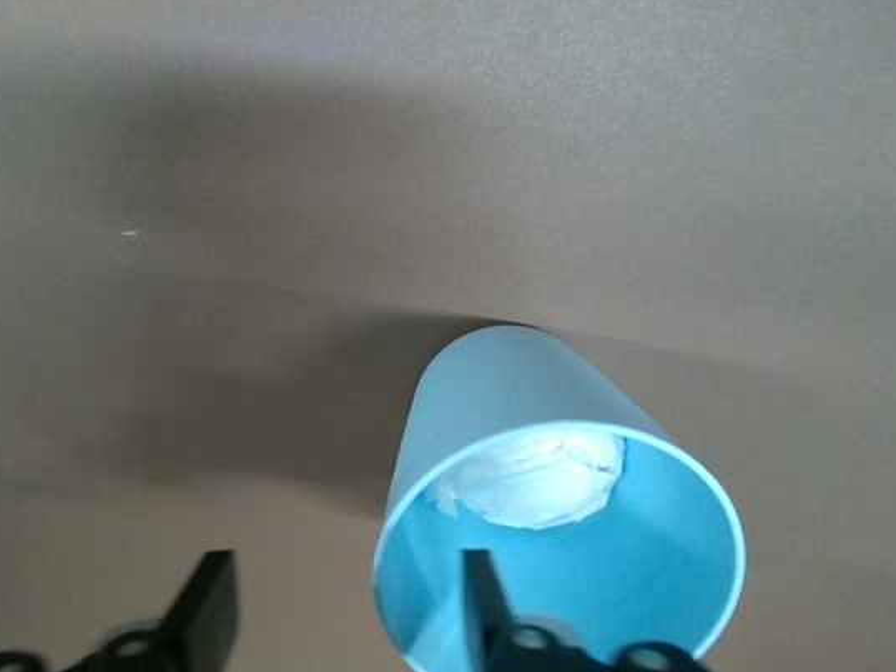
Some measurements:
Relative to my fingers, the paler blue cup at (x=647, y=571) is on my right.
